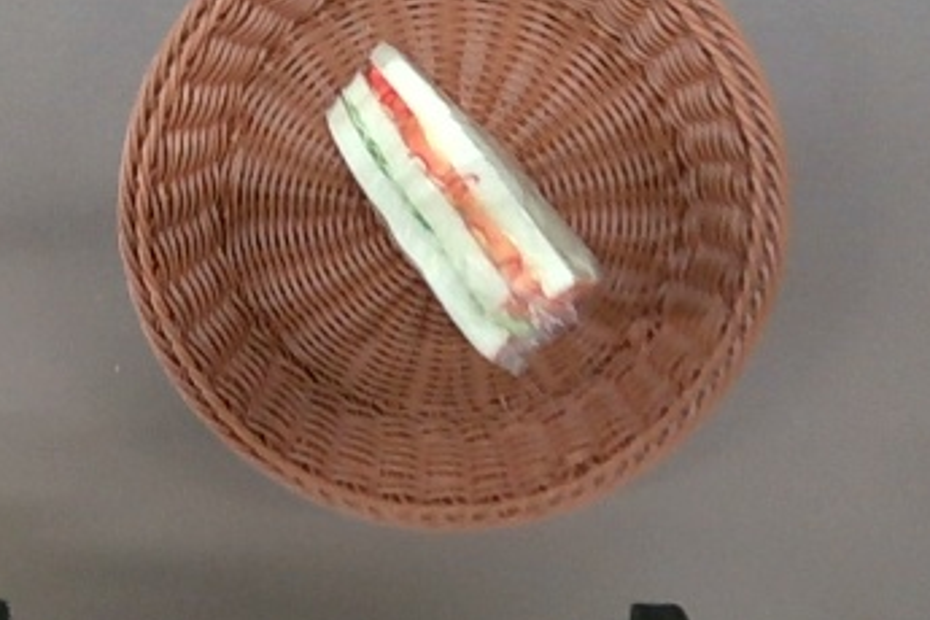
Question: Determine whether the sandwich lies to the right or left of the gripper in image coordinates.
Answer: Right.

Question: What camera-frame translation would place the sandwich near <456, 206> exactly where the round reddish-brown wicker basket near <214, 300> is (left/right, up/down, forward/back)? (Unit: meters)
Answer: Left: 0.111 m; down: 0.038 m; forward: 0.089 m.

